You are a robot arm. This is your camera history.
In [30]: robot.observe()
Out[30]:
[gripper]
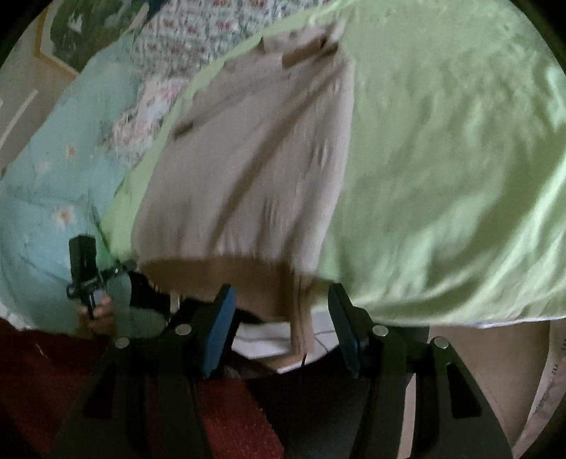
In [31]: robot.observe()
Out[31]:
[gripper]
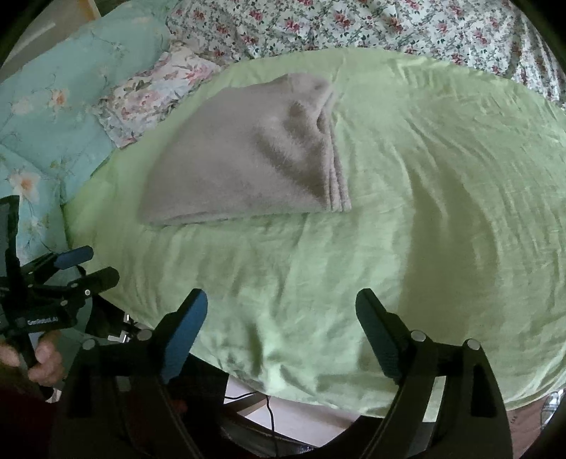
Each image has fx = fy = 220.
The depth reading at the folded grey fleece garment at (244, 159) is 202 mm.
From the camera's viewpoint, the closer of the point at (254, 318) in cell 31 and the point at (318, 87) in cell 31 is the point at (254, 318) in cell 31.
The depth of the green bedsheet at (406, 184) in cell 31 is 193 mm.
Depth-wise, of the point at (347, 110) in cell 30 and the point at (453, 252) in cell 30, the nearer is the point at (453, 252) in cell 30.
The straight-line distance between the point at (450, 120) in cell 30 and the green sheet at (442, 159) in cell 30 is 32 mm.
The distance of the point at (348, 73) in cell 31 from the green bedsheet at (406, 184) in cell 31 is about 328 mm.
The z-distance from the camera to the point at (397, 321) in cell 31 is 77 mm.
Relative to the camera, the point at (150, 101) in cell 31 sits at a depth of 470 mm.
